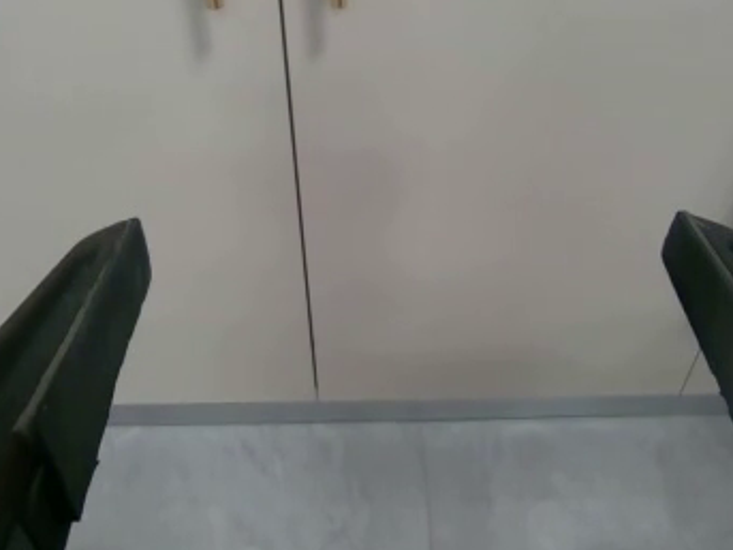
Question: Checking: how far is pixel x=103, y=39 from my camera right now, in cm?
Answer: About 49.8 centimeters

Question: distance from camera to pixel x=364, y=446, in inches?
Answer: About 31.5 inches

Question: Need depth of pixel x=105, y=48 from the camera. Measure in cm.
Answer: About 50.2 centimeters

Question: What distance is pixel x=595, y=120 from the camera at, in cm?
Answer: About 55.7 centimeters

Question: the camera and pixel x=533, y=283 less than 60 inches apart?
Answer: Yes

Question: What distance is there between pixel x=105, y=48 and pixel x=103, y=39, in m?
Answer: About 0.006 meters

